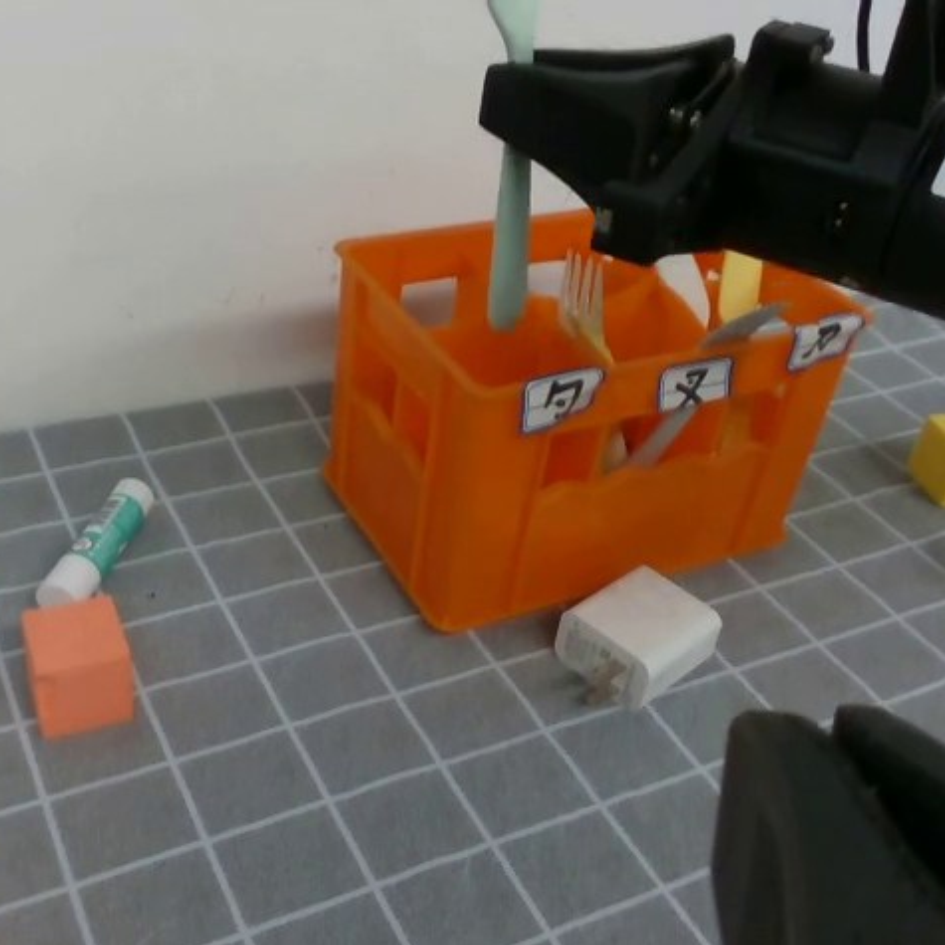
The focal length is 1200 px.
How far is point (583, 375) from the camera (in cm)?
46.3
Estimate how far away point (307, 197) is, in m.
0.636
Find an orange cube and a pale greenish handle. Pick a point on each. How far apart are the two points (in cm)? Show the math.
Orange cube: pixel (74, 641), depth ~ 46.9 cm
Pale greenish handle: pixel (508, 227), depth ~ 44.4 cm
Difference in the image plane ~ 22.8 cm
Depth difference = 46.9 - 44.4 = 2.5 cm
Straight-line distance = sqrt(difference in the image plane**2 + depth difference**2) = sqrt(22.8**2 + 2.5**2) = 22.9 cm
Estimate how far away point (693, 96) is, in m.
0.369
